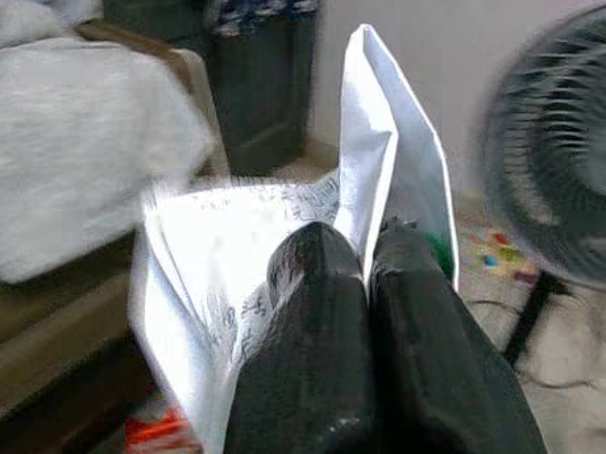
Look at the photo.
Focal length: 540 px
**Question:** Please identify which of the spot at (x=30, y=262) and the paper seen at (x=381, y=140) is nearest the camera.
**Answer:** Closer: the paper seen at (x=381, y=140)

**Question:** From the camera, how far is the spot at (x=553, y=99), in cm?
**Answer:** About 48.4 centimeters.

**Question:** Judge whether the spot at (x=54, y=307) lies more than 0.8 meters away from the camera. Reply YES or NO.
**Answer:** NO

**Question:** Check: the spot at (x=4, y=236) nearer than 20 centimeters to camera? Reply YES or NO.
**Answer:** NO

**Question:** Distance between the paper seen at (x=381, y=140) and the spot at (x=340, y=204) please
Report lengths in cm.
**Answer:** I get 1.7 centimeters.

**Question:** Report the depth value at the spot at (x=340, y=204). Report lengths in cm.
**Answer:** It's about 11.6 centimeters away.

